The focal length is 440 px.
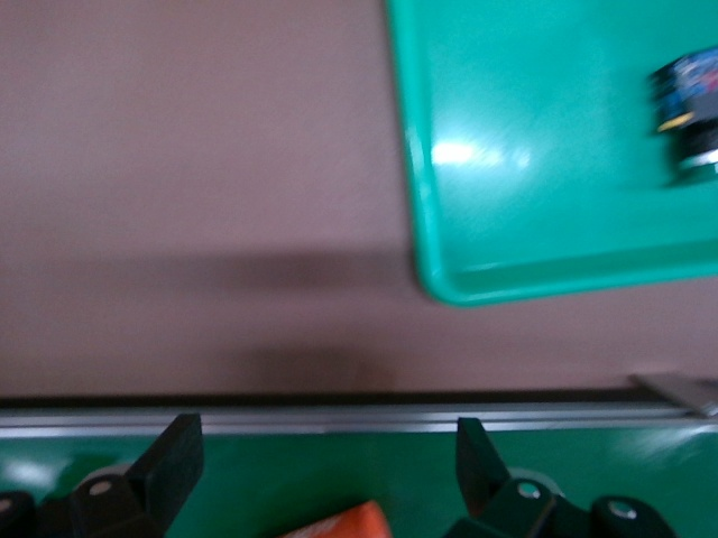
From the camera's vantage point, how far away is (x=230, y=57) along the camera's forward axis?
285mm

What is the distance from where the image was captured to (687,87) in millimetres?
261

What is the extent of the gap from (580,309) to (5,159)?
0.415 m

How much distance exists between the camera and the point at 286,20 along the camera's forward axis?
0.281 meters

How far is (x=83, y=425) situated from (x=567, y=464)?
287 millimetres

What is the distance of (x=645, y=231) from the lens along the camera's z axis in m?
0.299

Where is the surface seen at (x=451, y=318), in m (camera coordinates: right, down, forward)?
(0.064, 0.034, 0.309)

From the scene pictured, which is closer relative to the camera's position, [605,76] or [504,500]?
[504,500]

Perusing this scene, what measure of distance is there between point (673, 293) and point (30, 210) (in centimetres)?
45.7

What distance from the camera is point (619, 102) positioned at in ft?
0.943

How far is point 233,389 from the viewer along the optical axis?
319mm

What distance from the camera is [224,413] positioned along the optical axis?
0.271 metres

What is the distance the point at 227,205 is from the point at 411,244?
130 mm

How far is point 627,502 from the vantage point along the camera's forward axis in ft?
0.316

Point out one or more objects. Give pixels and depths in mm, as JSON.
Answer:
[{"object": "green tray", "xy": [537, 146], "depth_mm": 292}, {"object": "green-capped button", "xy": [689, 111], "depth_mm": 261}]

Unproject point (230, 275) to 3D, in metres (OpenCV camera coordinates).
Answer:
(-0.093, 0.003, 0.307)

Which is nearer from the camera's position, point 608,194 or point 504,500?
point 504,500

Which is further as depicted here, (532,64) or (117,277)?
(117,277)
